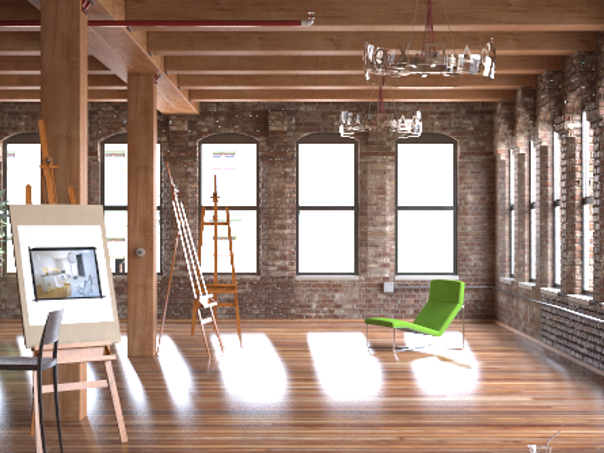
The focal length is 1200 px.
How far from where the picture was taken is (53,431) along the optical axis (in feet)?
27.2

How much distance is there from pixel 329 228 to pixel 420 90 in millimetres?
3007

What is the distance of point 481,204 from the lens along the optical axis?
58.9ft

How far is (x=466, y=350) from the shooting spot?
13777mm

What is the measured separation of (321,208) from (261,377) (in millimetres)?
7050

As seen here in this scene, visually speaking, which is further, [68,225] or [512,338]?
[512,338]

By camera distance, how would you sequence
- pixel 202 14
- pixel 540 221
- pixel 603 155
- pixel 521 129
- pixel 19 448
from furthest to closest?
pixel 521 129
pixel 540 221
pixel 603 155
pixel 202 14
pixel 19 448

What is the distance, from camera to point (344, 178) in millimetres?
18130

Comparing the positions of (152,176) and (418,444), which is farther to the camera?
(152,176)

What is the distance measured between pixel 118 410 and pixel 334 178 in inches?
416

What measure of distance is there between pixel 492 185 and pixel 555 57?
16.4ft

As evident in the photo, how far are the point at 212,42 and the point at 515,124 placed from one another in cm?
575

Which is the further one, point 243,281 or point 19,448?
point 243,281

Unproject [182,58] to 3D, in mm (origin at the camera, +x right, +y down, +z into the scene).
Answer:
(-1304, -1829, 13106)

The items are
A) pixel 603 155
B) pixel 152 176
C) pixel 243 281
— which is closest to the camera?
pixel 603 155

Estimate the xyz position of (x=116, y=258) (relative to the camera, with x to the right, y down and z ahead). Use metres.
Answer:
(-2.80, 0.48, 18.11)

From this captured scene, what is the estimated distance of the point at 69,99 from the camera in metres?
8.71

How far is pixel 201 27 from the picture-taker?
10293mm

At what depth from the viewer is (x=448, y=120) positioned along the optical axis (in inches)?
706

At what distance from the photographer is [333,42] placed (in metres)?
11.6

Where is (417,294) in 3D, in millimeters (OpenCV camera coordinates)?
(1720, 1022, 17951)

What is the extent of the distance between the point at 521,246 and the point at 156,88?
554 centimetres

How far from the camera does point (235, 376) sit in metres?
11.4
